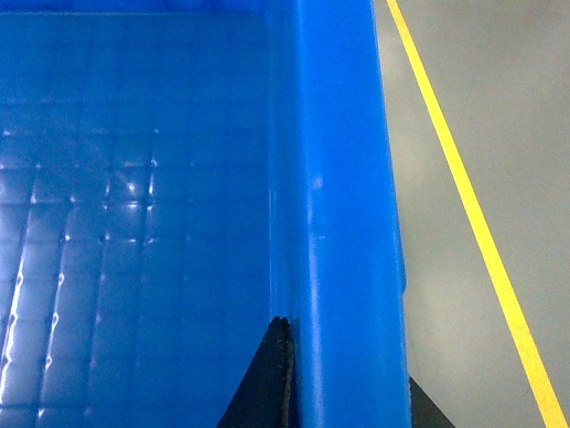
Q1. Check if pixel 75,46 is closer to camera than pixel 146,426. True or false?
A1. False.

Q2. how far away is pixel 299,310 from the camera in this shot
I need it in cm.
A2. 7.2

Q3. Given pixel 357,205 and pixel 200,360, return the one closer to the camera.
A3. pixel 357,205

